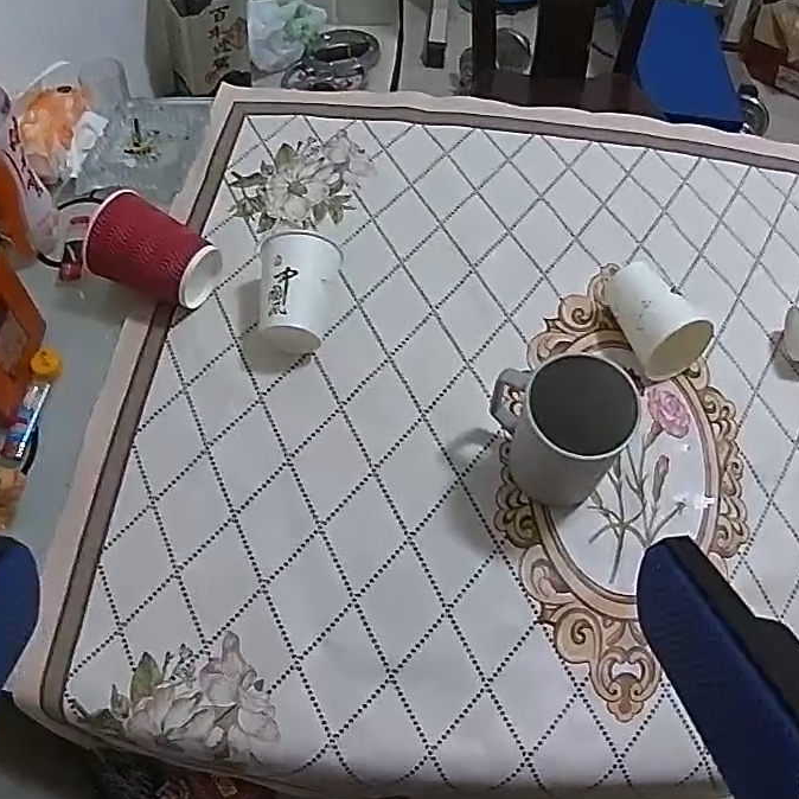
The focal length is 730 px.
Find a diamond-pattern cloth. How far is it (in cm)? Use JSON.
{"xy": [292, 531], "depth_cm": 53.0}
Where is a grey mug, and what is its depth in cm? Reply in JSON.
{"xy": [575, 420], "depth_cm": 49.6}
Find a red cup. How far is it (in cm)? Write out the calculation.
Location: (140, 248)
Edges: (91, 221), (215, 283)
Apparent span = sqrt((215 - 91)**2 + (283 - 221)**2) = 139 px
Physical span ~ 12.6 cm
Depth = focal length * physical span / apparent span = 730 * 12.6 / 139 = 66.2 cm
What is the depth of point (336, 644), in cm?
47.8
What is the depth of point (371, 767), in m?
0.425
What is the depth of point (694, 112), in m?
1.587
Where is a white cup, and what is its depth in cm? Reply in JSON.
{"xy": [660, 323], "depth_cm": 54.8}
